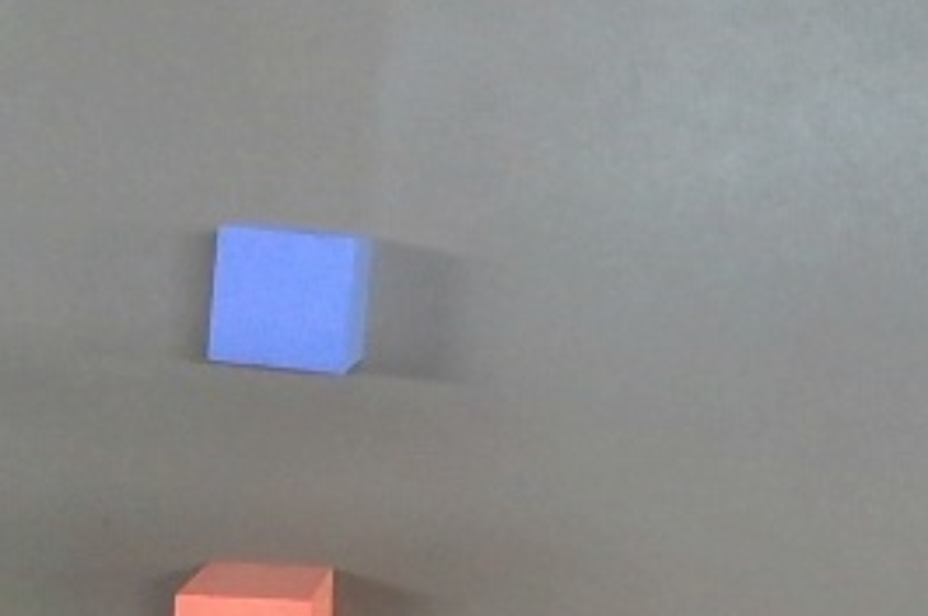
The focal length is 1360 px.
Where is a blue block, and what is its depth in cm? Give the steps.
Pixel: (285, 285)
Opposite edges: (215, 293), (365, 306)
Size in pixels = sqrt((365 - 215)^2 + (306 - 293)^2) = 151 px
Physical size ≈ 6.6 cm
Depth = focal length * physical size / size in pixels = 1360 * 6.6 / 151 = 59.4 cm
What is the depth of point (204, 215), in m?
0.651
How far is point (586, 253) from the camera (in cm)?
65.4
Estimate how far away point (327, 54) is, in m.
0.642
